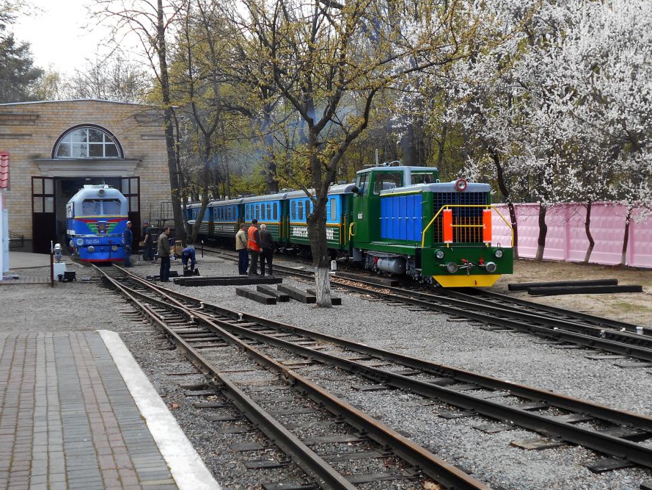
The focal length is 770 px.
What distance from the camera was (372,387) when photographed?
8.64 meters

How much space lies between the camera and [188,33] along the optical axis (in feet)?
107

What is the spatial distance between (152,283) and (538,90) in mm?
15984

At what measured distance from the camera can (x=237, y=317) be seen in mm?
14594

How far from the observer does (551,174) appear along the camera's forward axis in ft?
88.3

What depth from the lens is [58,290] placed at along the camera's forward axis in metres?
20.4

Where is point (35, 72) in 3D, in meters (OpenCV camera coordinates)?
(-23.94, -14.21, 63.29)

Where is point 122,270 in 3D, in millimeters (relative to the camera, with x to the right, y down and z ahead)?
(-7209, 902, 27378)

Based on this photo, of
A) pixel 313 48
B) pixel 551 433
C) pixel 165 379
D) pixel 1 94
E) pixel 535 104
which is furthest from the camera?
pixel 1 94

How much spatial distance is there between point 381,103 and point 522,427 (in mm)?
22433

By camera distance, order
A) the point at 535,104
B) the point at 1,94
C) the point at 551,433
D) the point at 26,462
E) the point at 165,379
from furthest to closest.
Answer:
the point at 1,94 → the point at 535,104 → the point at 165,379 → the point at 551,433 → the point at 26,462

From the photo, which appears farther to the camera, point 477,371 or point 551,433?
point 477,371

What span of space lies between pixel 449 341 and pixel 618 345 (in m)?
2.49

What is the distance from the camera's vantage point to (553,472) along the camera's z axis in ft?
18.9

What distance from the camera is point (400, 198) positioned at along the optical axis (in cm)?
2042

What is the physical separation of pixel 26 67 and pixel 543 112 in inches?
1883

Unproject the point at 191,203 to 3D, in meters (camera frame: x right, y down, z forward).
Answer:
(-9.31, -2.86, 53.53)

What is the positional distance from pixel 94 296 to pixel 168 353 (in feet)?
28.8

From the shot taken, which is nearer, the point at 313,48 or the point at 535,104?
the point at 313,48

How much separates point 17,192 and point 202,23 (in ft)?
50.1

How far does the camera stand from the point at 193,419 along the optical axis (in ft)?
24.1

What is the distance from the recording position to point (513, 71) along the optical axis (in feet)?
94.2

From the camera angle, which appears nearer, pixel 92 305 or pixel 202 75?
pixel 92 305
